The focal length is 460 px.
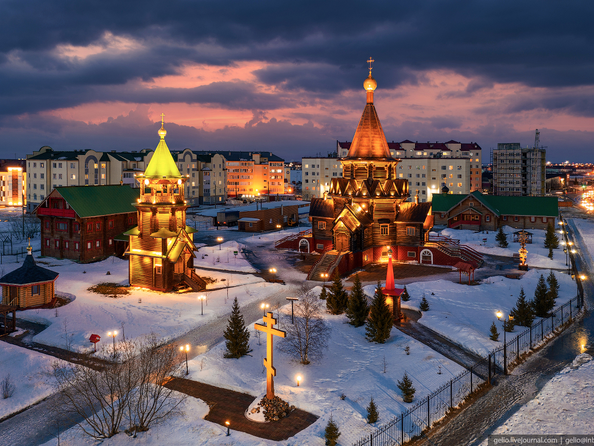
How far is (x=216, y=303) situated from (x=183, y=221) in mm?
8813

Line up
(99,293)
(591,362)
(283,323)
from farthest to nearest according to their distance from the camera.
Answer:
(99,293) → (283,323) → (591,362)

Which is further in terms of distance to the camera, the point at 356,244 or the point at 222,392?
the point at 356,244

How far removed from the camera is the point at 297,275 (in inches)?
1667

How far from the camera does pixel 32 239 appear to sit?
59.0 m

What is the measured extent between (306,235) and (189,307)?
23183 millimetres

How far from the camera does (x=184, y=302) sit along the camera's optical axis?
33.0 meters

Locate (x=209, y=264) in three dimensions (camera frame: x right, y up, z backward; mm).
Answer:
(-8841, -4193, -46533)

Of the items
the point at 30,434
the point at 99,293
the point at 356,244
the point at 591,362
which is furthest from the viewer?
the point at 356,244

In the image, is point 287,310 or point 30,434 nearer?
point 30,434

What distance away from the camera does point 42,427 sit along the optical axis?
1759cm

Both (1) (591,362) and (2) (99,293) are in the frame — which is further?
(2) (99,293)

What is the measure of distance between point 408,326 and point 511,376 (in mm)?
7527

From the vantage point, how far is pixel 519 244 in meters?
56.5

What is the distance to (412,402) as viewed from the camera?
18779 millimetres

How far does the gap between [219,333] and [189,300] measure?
7157 mm

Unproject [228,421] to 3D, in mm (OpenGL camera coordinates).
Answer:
(-2538, -7371, -17168)

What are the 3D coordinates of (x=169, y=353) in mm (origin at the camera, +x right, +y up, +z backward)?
(-6274, -6374, -22677)

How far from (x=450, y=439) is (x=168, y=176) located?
2764 cm

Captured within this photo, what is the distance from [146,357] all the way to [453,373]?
46.6ft

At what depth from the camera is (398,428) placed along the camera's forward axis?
55.8 ft

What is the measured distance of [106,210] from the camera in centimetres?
4941

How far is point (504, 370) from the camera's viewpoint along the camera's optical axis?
22083mm
